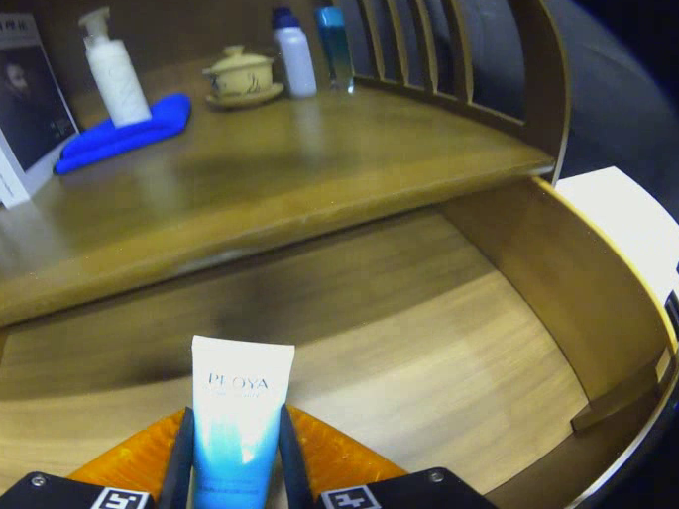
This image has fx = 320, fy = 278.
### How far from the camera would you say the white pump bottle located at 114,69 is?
Approximately 8.4 inches.

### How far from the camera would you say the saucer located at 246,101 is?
Approximately 11.2 inches.

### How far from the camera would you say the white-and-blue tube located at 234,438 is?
Approximately 4.3 inches.

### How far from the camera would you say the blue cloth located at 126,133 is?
Approximately 9.0 inches.

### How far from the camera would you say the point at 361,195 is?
Approximately 5.8 inches.

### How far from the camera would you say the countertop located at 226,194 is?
Approximately 6.0 inches.

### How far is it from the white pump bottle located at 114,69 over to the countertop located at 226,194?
Approximately 9.6 inches.

